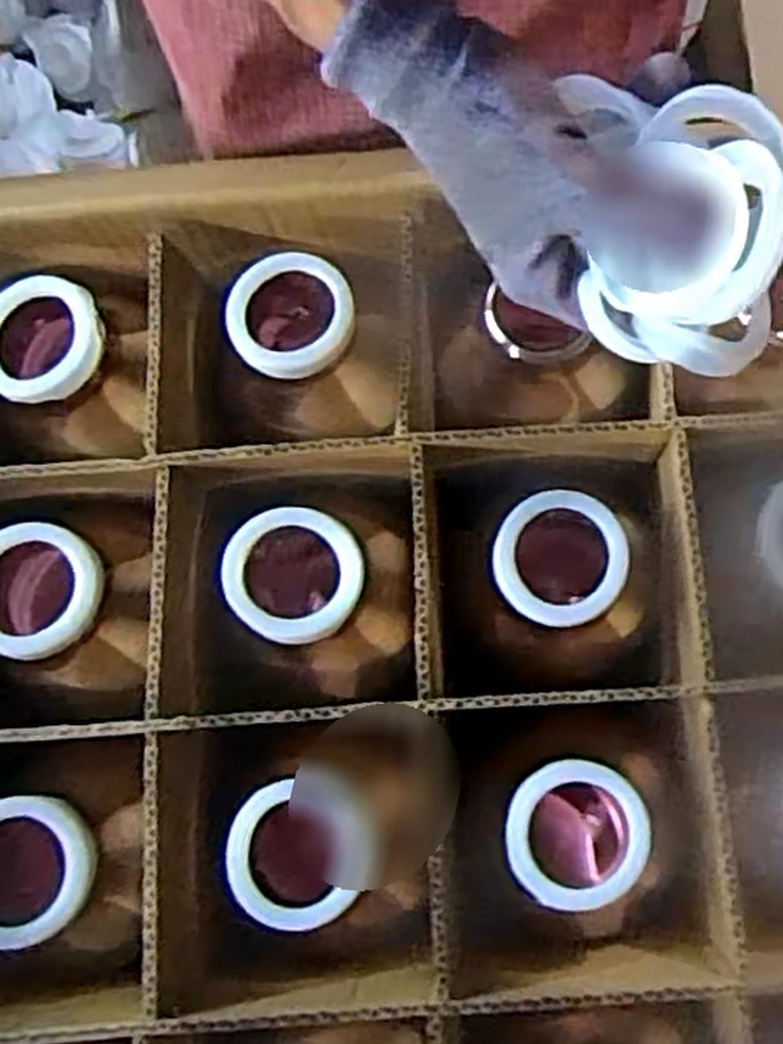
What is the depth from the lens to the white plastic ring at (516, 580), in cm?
41.1
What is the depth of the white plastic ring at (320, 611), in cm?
40.4
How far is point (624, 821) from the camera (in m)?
0.383
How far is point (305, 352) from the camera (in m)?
0.430
